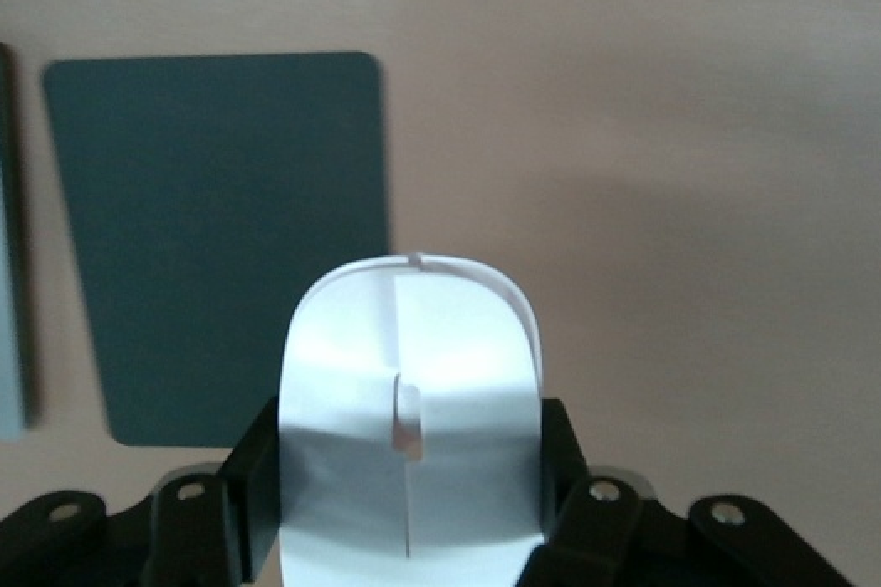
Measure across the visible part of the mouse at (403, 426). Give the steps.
True size ≈ 5.3 cm
Edges: (279, 426), (539, 426)
Apparent size = 539 − 279 = 260 px
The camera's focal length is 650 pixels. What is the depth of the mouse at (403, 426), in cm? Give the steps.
Distance from the camera = focal length × true size ÷ apparent size = 650 × 5.3 ÷ 260 = 13.2 cm
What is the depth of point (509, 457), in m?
0.13
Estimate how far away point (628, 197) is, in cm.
30.0
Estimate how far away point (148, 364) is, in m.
0.34
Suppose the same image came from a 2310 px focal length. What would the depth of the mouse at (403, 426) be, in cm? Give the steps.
Distance from the camera = focal length × true size ÷ apparent size = 2310 × 5.3 ÷ 260 = 47.1 cm
